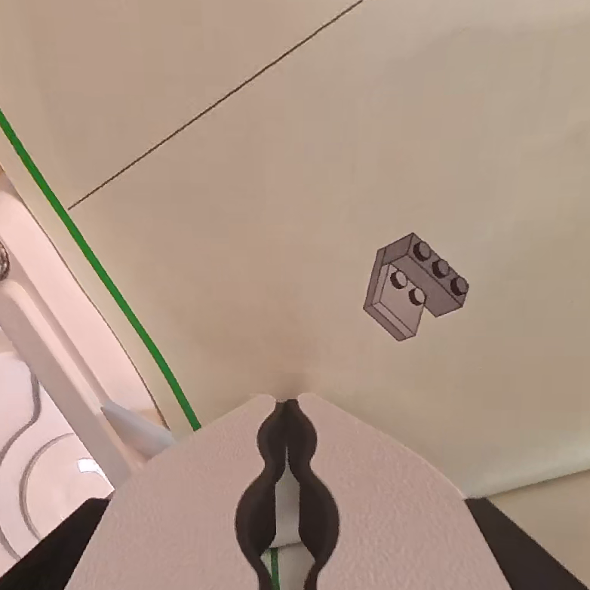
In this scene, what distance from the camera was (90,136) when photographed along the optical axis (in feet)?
0.450

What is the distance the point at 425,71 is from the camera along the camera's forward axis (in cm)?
11.5

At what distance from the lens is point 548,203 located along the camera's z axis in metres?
0.112

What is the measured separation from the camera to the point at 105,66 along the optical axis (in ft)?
0.436

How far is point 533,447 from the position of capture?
0.125 m

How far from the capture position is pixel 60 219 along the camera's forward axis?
0.466 feet
